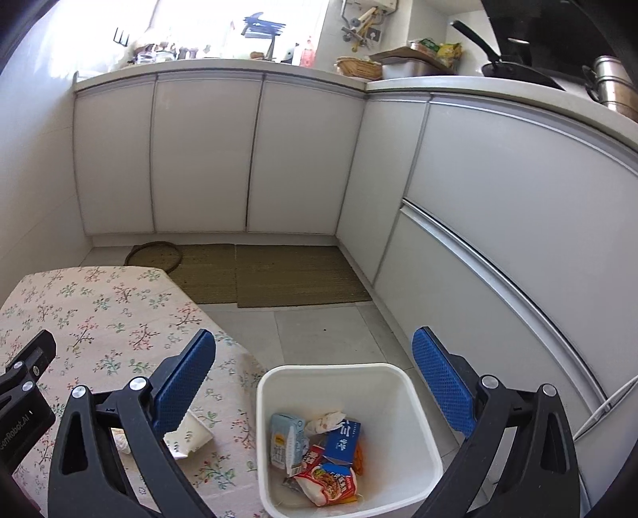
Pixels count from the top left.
depth of the white bin located at 331,369
[mm] Just the number. -> 325
What's the camera depth reading for the blue box located at 343,438? [mm] Just the number. -> 367
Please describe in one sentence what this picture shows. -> Robotic grippers with blue textured pads are positioned in a kitchen with pale cabinets, near a white bin holding packaging and a table covered with a floral cloth.
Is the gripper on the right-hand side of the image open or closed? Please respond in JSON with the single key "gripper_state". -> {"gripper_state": "open"}
Roughly how far is the blue box located at 343,438 from the small carton located at 285,438 in the actual scene? [mm] Just the number. -> 113
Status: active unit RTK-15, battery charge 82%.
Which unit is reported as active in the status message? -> Unit RTK-15
From the viewpoint of this shot, is point 452,314 under 300 mm away? -> nope
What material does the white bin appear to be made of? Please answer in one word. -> Plastic
